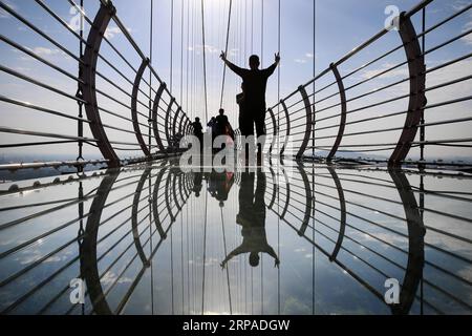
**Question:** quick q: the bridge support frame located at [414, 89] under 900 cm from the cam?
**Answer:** Yes.

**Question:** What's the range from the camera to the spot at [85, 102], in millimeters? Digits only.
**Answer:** 3569

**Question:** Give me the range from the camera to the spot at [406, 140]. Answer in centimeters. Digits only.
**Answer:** 398.9

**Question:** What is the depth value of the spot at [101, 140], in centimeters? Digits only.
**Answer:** 384.6

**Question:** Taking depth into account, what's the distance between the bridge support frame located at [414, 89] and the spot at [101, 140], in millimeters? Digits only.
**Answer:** 3168

